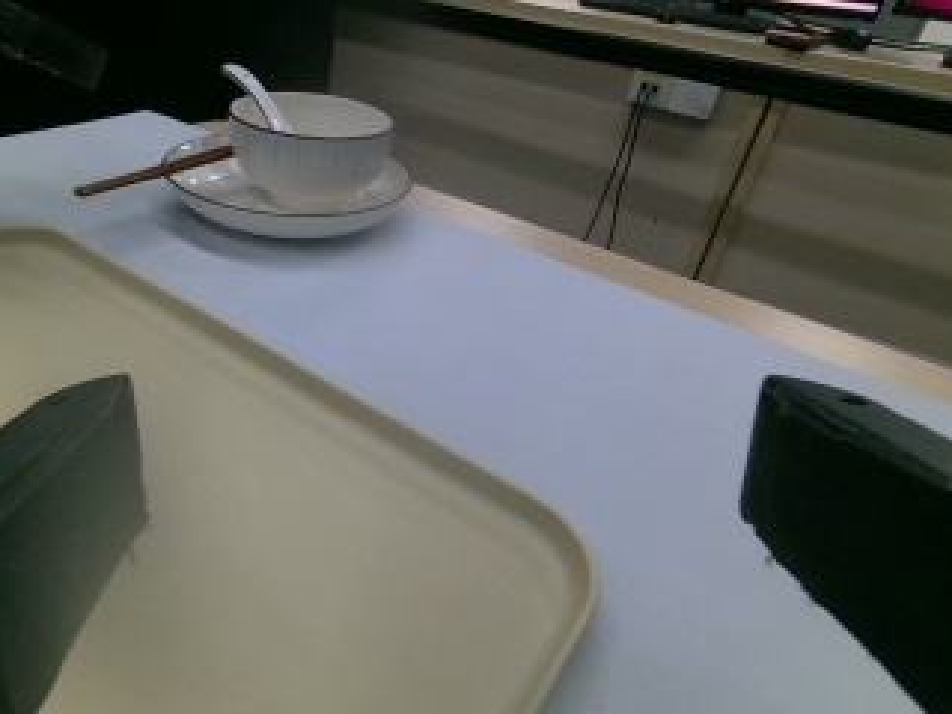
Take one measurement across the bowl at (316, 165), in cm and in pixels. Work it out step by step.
Actual size ≈ 10.1 cm
Edge pixels: (236, 153), (388, 153)
Apparent size = 388 − 236 = 152 px
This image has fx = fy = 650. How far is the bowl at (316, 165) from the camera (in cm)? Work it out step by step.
Depth = focal length × actual size ÷ apparent size = 650 × 10.1 ÷ 152 = 43.2 cm
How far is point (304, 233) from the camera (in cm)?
42.0
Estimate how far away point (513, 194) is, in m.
1.674
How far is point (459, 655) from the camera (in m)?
0.203
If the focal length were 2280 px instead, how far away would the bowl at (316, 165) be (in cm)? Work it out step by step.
Depth = focal length × actual size ÷ apparent size = 2280 × 10.1 ÷ 152 = 151.5 cm
